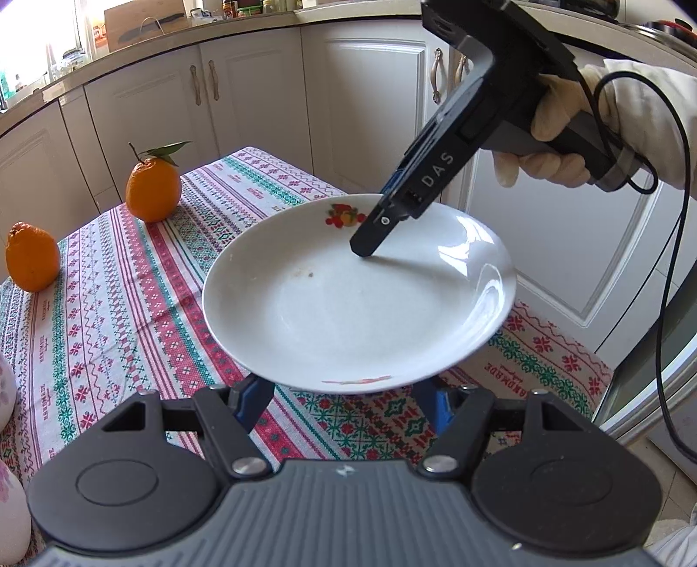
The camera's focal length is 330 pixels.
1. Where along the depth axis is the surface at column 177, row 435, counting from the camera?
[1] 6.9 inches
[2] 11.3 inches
1
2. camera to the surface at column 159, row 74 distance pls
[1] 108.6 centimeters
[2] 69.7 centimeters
2
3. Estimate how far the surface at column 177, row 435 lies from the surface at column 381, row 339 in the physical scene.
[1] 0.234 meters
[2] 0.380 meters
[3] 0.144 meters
3
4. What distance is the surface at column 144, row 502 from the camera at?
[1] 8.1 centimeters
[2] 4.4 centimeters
2
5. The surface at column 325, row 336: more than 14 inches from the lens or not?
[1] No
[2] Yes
1
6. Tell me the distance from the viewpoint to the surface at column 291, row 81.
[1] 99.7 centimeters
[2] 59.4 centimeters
1
